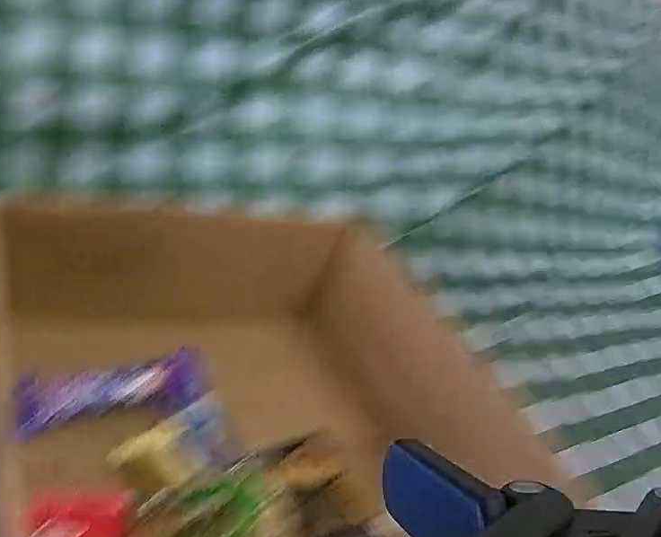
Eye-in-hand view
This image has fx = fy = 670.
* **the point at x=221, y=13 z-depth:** 63.7 cm
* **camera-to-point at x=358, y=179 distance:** 70.5 cm
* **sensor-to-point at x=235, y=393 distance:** 45.7 cm
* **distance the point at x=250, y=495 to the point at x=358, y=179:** 46.2 cm
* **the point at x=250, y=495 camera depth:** 29.3 cm
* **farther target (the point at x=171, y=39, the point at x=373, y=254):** the point at x=171, y=39
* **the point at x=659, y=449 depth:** 64.4 cm
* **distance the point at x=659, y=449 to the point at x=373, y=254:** 41.6 cm
